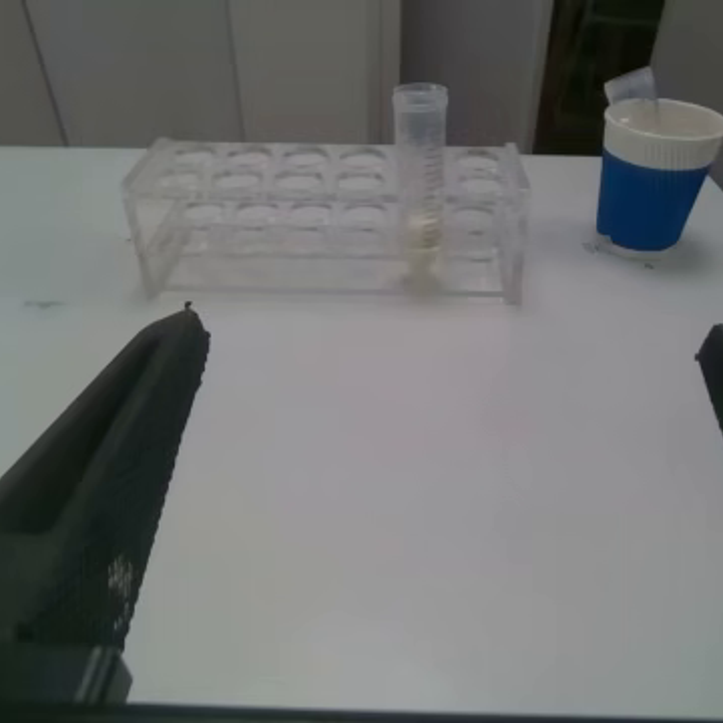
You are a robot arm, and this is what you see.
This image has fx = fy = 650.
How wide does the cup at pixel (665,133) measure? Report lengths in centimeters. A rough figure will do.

About 6 cm

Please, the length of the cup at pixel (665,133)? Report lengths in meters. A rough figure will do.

About 0.10 m

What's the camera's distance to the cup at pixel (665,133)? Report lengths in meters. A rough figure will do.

About 0.43 m

